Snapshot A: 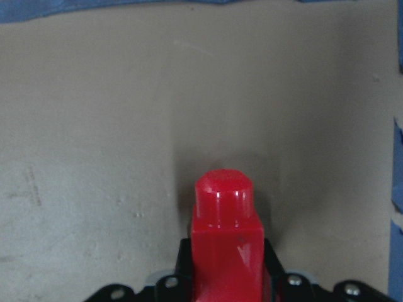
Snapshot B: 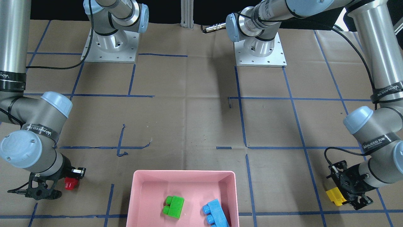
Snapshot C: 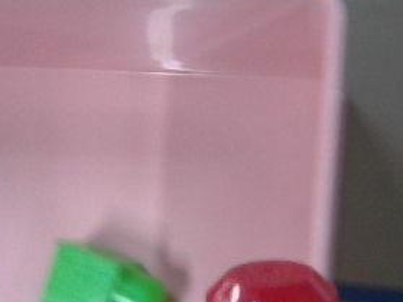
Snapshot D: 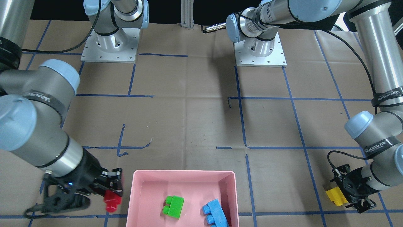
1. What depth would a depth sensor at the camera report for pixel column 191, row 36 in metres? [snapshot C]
Roughly 0.313 metres
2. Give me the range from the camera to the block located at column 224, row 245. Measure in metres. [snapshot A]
Roughly 0.126 metres
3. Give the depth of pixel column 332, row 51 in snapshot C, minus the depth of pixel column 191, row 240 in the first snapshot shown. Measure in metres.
0.117 metres
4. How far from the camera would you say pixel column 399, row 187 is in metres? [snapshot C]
Roughly 0.330 metres
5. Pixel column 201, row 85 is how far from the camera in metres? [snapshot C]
Roughly 0.366 metres
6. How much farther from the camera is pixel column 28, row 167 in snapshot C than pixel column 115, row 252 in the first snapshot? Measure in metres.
0.232 metres
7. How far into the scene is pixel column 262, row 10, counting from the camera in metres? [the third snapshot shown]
Roughly 0.271 metres
